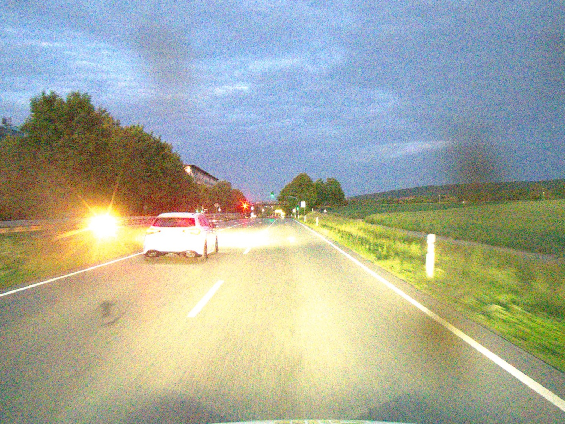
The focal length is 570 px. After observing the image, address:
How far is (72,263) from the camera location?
48.7 ft

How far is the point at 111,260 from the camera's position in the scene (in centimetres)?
1686

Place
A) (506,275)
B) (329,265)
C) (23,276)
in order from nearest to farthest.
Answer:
(23,276) → (506,275) → (329,265)

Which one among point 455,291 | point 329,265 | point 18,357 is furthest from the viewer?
point 329,265

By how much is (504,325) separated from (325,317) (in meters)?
2.40

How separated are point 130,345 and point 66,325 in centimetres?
152

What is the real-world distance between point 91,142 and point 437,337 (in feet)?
167

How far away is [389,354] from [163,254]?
33.4 feet

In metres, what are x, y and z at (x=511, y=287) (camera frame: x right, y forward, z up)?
(4.97, 12.32, -1.57)

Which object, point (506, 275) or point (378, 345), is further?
point (506, 275)

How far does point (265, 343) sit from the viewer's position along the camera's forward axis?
21.9ft

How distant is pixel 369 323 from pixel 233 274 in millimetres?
6148

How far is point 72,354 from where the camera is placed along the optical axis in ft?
19.6

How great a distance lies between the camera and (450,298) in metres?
10.1

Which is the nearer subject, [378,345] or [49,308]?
[378,345]

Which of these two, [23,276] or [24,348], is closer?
[24,348]

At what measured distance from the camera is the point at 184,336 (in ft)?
22.7

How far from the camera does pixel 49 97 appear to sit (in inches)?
2214

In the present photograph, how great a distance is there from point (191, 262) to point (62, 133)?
4189 cm

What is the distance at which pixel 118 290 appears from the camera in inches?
422

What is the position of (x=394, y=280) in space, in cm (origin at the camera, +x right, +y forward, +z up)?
(248, 1257, -145)

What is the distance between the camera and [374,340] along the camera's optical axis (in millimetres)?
6686

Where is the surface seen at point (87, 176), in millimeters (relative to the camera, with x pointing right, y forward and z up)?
(-18422, 54012, 3223)
